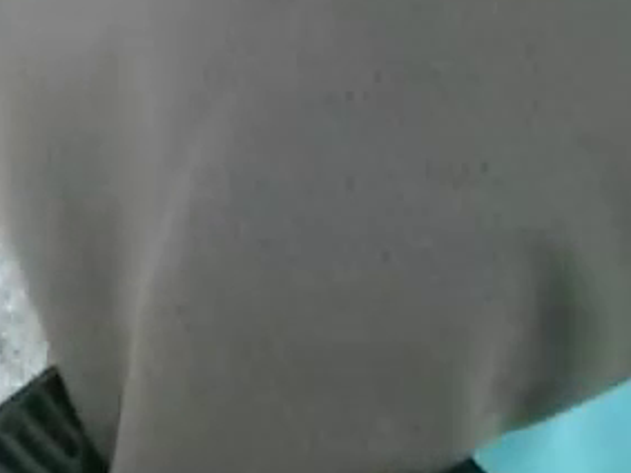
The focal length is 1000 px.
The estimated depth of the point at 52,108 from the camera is 10.7 centimetres.
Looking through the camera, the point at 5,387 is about 24.3 centimetres away.
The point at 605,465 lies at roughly 20.6 centimetres from the camera.
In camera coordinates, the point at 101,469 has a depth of 11.1 centimetres.
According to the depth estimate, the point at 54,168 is 10.9 centimetres from the camera.
